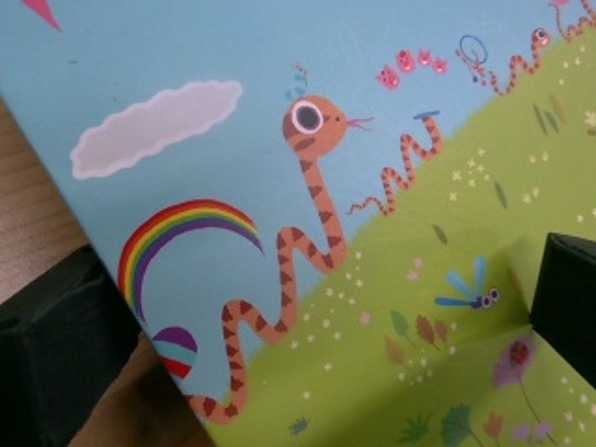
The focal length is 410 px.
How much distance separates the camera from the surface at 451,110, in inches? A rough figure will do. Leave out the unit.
3
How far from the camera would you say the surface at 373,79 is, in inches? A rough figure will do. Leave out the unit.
3
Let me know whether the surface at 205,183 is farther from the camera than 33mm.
Yes
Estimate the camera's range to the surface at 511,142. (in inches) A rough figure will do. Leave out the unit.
4
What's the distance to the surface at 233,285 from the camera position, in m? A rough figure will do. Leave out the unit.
0.07
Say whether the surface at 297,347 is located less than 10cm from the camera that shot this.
Yes
